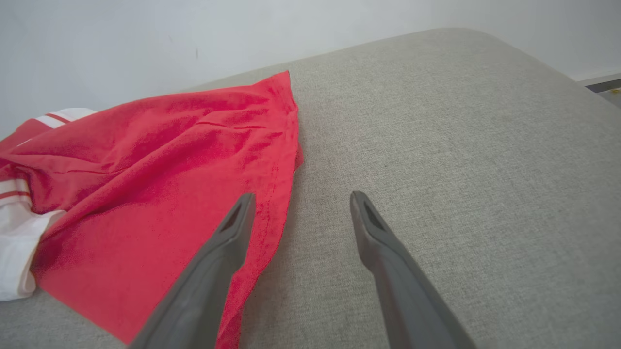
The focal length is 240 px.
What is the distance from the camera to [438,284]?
13.1 centimetres

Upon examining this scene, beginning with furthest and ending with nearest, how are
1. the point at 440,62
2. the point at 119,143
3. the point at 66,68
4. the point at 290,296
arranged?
the point at 66,68, the point at 440,62, the point at 119,143, the point at 290,296

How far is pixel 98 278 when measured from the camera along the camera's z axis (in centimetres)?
15.8

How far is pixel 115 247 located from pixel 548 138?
1.108 ft

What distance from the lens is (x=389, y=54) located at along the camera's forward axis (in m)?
0.30

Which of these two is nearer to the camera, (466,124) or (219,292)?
(219,292)

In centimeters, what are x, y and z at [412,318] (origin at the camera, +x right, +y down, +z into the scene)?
(2.6, 3.3, 6.1)

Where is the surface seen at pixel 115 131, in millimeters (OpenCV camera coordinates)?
(-173, -55, 206)

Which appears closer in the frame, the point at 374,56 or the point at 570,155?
the point at 570,155

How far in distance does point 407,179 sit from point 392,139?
0.141 ft

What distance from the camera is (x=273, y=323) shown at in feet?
0.44

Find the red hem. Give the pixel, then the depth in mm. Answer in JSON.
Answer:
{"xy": [281, 194], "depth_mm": 172}

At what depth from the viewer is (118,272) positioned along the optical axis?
0.16 metres

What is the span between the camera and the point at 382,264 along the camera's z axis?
7.8 cm

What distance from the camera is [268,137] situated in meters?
0.21

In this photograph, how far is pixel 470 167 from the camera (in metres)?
0.17

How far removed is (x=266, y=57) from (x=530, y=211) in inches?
19.71

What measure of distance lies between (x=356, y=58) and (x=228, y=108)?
18.2 cm
